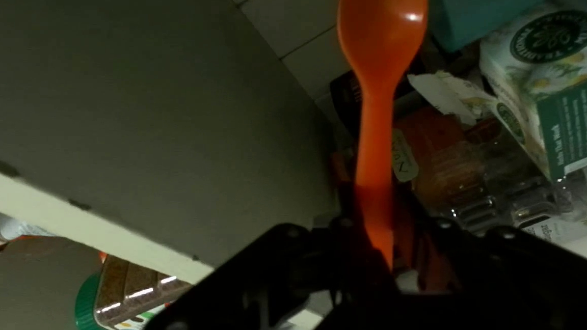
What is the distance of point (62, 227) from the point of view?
14.3 cm

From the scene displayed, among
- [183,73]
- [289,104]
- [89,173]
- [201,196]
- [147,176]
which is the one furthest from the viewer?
[289,104]

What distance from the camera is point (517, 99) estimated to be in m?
0.206

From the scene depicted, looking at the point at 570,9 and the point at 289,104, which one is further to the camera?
the point at 289,104

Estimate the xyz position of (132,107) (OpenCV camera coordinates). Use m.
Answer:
(-0.078, -0.028, 0.184)

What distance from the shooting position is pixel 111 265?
9.90 inches

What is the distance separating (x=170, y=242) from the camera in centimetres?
16.7

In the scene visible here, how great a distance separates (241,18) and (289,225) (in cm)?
33.0

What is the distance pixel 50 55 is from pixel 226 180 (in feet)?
0.355

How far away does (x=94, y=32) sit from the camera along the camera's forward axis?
0.605ft

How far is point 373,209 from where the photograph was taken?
0.527ft

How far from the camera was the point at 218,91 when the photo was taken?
27.1cm

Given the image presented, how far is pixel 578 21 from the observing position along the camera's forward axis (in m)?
0.196

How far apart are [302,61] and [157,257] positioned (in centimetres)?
34.3

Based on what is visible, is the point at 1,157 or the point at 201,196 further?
the point at 201,196

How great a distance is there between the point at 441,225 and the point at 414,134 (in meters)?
0.265

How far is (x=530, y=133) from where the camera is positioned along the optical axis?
0.706 ft

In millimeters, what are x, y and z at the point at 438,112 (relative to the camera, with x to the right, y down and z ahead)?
(145, -52, 370)

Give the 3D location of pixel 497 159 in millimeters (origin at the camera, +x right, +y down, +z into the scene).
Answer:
(147, -4, 267)

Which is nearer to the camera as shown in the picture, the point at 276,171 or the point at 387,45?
the point at 387,45

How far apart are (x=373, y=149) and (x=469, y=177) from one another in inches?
6.16

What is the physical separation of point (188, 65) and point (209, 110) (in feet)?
0.110

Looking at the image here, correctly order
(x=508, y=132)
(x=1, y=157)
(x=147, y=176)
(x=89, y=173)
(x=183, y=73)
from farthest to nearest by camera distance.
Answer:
1. (x=508, y=132)
2. (x=183, y=73)
3. (x=147, y=176)
4. (x=89, y=173)
5. (x=1, y=157)
